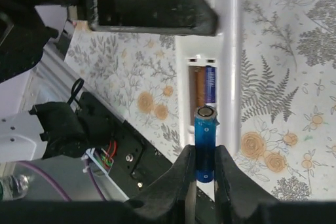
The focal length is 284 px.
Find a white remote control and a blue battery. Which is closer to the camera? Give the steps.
White remote control: pixel (230, 33), depth ≈ 18.4 cm
Blue battery: pixel (204, 134), depth ≈ 13.3 cm
Depths: 13.3 < 18.4
Answer: blue battery
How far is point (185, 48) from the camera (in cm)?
19.7
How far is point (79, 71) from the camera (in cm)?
61.0
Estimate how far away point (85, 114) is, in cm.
58.3
